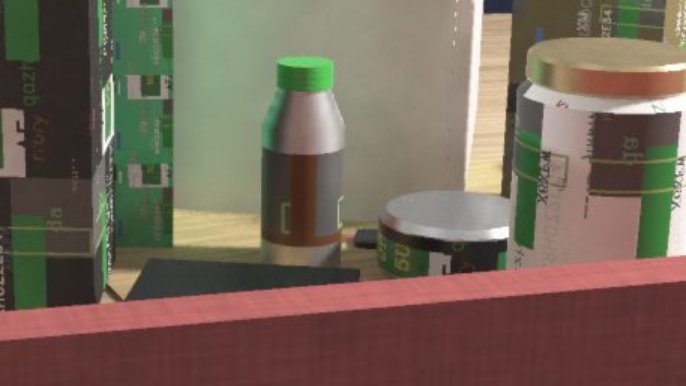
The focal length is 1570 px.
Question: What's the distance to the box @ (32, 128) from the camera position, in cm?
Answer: 74.7 cm.

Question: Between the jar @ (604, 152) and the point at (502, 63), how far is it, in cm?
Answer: 75.5 cm.

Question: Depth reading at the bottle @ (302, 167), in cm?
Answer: 83.5 cm.

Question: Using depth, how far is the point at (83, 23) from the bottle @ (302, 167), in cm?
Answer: 15.6 cm.

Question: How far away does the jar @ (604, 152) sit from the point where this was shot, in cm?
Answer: 71.7 cm.

